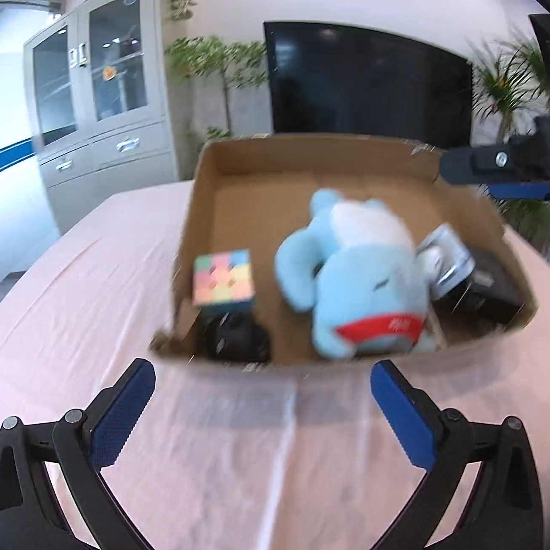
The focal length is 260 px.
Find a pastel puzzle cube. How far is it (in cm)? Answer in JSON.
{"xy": [225, 277], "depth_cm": 23.8}
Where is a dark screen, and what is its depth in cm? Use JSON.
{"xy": [368, 81], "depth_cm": 83.5}
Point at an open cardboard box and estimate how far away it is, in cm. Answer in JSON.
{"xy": [305, 142], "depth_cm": 36.2}
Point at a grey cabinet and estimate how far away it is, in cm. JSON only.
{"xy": [102, 106], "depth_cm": 92.1}
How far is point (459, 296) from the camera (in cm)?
23.3
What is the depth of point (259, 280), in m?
0.298
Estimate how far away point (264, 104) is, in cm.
117.7
